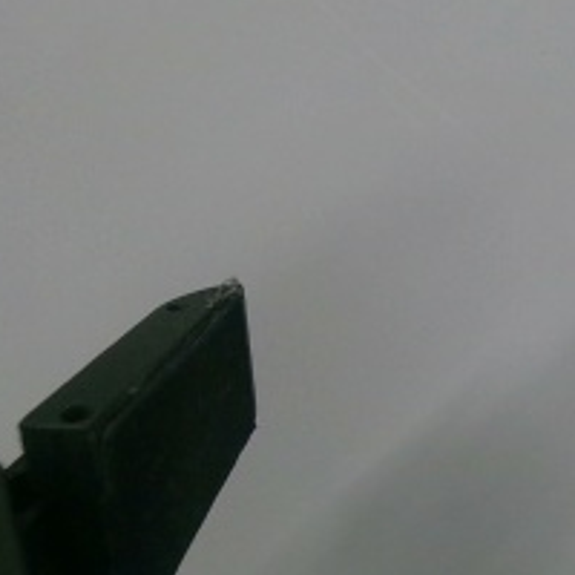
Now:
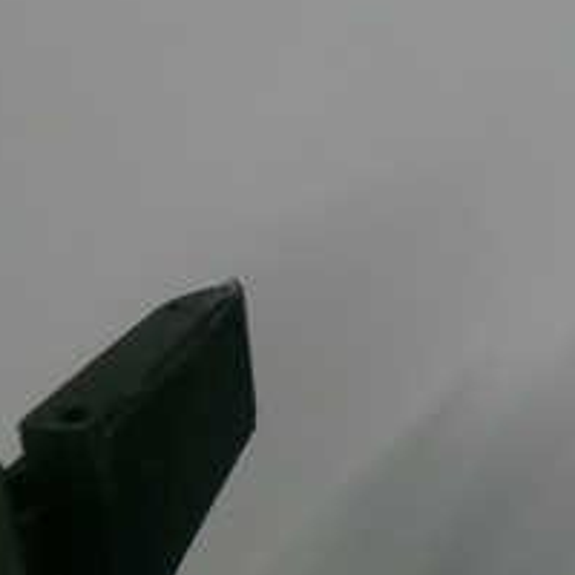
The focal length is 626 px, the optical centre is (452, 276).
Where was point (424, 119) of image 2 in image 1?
[493, 112]
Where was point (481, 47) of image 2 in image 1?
[550, 47]
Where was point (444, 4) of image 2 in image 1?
[513, 4]
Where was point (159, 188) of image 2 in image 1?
[234, 164]
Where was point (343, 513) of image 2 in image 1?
[413, 481]
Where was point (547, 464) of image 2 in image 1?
out of view
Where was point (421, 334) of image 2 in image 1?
[490, 317]
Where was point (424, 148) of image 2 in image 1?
[493, 140]
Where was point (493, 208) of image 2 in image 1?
[561, 200]
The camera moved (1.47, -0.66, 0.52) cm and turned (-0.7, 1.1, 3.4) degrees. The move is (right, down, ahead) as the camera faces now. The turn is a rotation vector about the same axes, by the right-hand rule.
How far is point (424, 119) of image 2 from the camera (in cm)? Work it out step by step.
In image 1: (493, 112)
Lens distortion: small
Corrected for the turn = (493, 112) rotated by (0.7, -1.1, -3.4) degrees = (471, 102)
Parallax in x = 471 - 424 = 47 px
Pixels from centre = 471 - 452 = 19 px
Depth = (focal length × move right - pixels from centre × move ahead) / parallax = (626 × 1.47 - 19 × 0.52) / 47 = (920.22 - 9.88) / 47 = 910.34 / 47 = 19.4 cm
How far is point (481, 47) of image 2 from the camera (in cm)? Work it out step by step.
In image 1: (550, 47)
Lens distortion: small
Corrected for the turn = (550, 47) rotated by (0.7, -1.1, -3.4) degrees = (524, 34)
Parallax in x = 524 - 481 = 43 px
Pixels from centre = 524 - 452 = 72 px
Depth = (focal length × move right - pixels from centre × move ahead) / parallax = (626 × 1.47 - 72 × 0.52) / 43 = (920.22 - 37.44) / 43 = 882.78 / 43 = 20.5 cm
